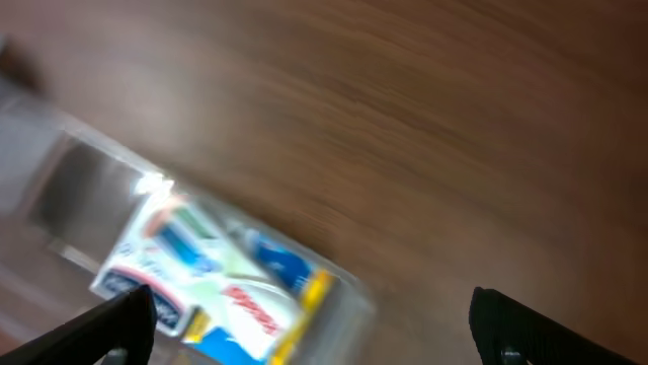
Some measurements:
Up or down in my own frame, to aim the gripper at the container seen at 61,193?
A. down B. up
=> A
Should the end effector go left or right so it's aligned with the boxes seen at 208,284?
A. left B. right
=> A
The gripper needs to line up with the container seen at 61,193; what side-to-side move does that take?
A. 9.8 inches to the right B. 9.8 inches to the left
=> B
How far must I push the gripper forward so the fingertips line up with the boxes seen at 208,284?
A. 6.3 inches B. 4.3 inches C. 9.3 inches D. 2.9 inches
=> B
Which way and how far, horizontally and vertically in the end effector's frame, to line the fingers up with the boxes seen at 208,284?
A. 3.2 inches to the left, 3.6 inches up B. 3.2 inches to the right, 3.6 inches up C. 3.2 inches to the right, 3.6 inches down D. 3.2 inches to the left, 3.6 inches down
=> D
